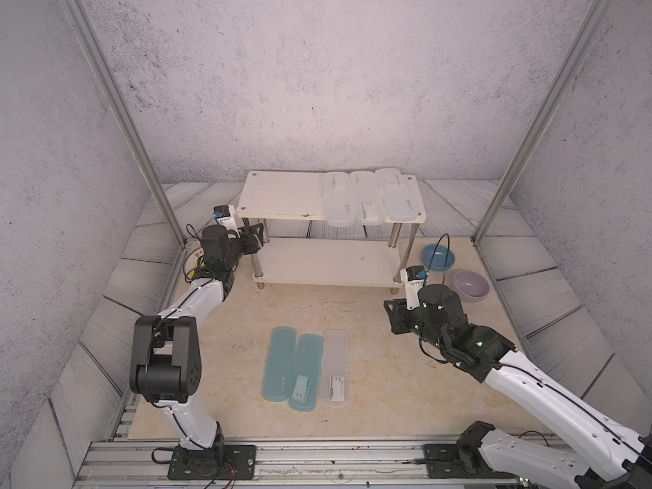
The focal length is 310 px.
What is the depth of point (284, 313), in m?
1.032
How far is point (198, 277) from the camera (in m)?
0.696
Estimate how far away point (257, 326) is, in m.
1.000
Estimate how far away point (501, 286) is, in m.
1.140
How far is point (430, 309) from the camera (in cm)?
56.2
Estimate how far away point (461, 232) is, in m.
1.260
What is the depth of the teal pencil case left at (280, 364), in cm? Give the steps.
Physical size ≈ 22.1 cm
Edge pixels: (275, 402), (284, 326)
Apparent size = √((284 − 275)² + (402 − 326)²) = 77 px
Distance from the camera = focal length × physical size ÷ apparent size = 310 × 22.1 ÷ 77 = 89.0 cm
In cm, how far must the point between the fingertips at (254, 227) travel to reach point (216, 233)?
21.0
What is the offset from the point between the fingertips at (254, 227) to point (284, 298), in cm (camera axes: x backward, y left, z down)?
-14.4, -7.5, 22.5
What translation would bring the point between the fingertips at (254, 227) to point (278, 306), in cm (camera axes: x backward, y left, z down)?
-12.7, -5.4, 24.8
